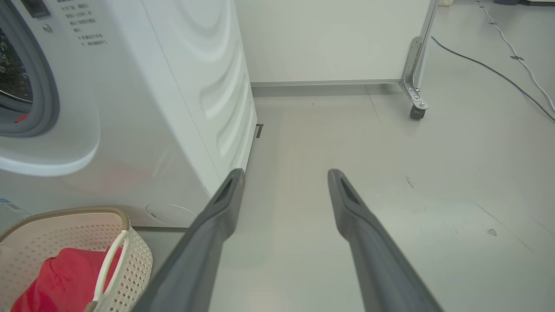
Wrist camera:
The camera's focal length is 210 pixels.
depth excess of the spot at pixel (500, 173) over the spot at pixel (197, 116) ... 20.8 cm
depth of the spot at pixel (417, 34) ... 69.6 cm
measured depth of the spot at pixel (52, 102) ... 27.9 cm
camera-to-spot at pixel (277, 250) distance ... 48.3 cm
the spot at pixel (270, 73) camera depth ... 84.4 cm
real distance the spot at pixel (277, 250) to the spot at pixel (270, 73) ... 67.5 cm
